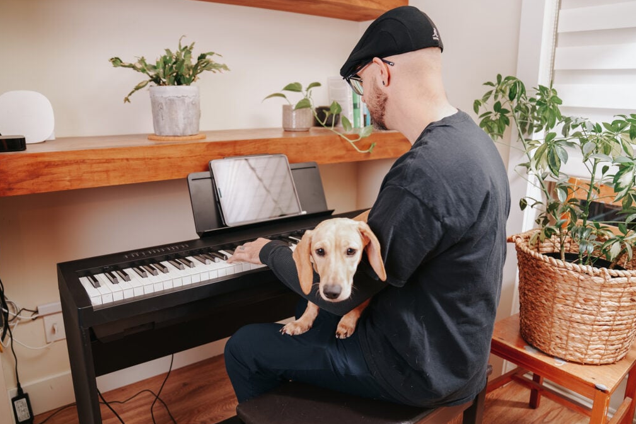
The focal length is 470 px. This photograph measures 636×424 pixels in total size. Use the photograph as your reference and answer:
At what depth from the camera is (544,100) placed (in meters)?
1.72

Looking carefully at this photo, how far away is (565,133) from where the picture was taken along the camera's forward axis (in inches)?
61.7

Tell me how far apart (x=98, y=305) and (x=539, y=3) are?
1837mm

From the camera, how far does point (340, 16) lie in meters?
2.39

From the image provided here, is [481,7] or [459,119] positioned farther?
[481,7]

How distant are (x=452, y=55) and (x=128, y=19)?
1405mm

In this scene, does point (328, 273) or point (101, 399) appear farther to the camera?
point (101, 399)

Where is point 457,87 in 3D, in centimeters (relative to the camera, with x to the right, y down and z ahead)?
(65, -58, 220)

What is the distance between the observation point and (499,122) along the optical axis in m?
1.84

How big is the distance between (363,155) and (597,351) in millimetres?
1138

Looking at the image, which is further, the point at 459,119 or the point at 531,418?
the point at 531,418

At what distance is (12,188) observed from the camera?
1308 millimetres

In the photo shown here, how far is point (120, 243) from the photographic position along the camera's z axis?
2.00m

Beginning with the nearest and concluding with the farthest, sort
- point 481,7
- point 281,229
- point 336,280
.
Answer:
point 336,280
point 281,229
point 481,7

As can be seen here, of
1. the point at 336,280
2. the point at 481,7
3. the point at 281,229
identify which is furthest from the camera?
the point at 481,7

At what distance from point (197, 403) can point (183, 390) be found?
121mm

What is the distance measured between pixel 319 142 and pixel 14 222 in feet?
3.91

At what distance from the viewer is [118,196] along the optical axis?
195cm

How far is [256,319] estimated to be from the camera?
6.57ft

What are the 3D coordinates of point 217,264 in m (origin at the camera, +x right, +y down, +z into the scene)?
(-0.30, 0.16, 1.42)

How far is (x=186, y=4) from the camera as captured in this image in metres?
1.97

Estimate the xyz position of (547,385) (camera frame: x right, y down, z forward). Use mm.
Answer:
(1045, 792, 2151)

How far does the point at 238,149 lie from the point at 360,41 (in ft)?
2.35
